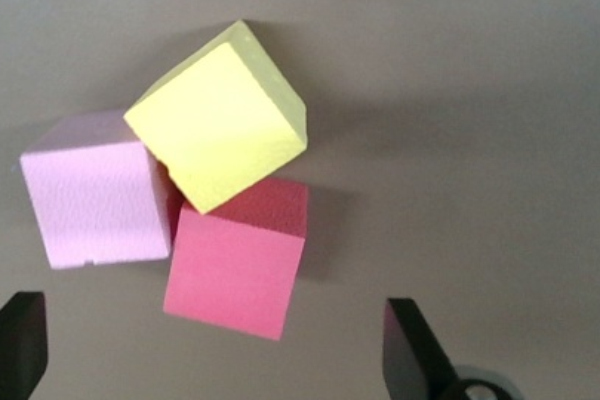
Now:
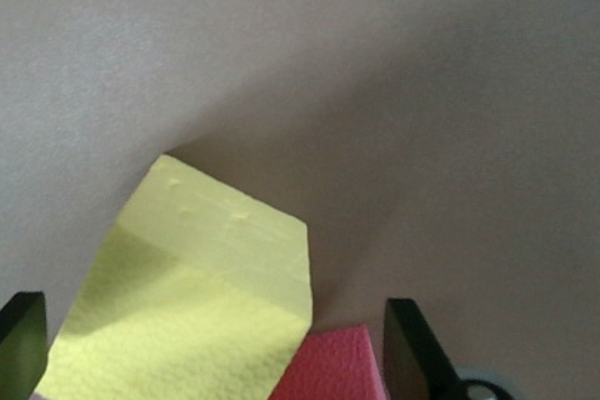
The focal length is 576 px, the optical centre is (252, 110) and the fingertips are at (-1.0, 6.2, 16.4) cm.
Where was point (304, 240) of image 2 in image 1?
[304, 113]
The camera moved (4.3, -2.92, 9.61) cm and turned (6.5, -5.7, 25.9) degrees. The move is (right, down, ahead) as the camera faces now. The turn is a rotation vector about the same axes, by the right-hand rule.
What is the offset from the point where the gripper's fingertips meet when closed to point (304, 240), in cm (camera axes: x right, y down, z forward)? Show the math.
Match in image 1: (304, 113)
Lens distortion: small
With the camera's turn undone = (304, 113) rotated by (-6.5, 5.7, -25.9) degrees = (372, 141)
Shift in y = 141 - 240 = -99 px
Pixels from centre = 141 - 110 = 31 px
Depth = (focal length · move down - pixels from centre · move ahead) / shift = (576 · (-2.92) - 31 · 9.61) / (-99) = (-1681.92 - 297.91) / (-99) = -1979.83 / (-99) = 20.0 cm
Right of the camera = (x - centre x) · depth / focal length = (304 - 252) · 20.0 / 576 = 1.8 cm
Down from the camera = (y - centre y) · depth / focal length = (240 - 110) · 20.0 / 576 = 4.5 cm
From the fingertips = (right, down, depth) - fingertips = (1.8, 4.5, 20.0) - (-1.0, 6.2, 16.4) = (2.8, -1.7, 3.6) cm
Would the fingertips close on that exact spot? no
